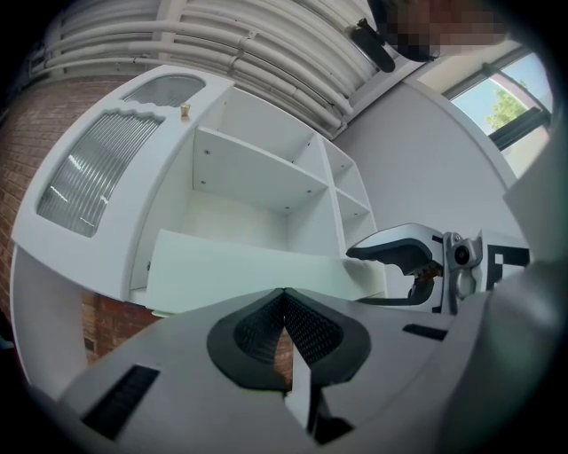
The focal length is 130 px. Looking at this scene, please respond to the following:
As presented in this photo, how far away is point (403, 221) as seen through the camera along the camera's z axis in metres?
0.66

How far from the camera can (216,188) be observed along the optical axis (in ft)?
1.32

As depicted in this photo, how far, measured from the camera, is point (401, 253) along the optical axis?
12.7 centimetres

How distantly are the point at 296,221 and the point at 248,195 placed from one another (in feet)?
0.67

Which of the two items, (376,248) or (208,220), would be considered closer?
(376,248)

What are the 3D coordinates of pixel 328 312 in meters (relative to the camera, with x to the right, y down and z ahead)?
(0.024, 0.047, 0.062)

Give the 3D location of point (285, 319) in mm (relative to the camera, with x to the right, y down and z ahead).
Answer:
(2, 79, 98)

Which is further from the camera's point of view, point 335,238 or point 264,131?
point 264,131

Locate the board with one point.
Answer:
[240, 270]

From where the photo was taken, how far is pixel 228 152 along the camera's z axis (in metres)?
0.28

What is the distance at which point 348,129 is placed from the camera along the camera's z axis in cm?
115.9

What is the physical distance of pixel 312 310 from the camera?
2.69 inches

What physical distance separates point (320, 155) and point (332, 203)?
22.2 cm

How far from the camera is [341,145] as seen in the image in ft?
3.97

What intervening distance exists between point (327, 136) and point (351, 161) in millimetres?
700

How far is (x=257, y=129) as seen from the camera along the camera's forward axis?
50.8cm

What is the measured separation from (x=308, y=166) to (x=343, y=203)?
0.684 ft
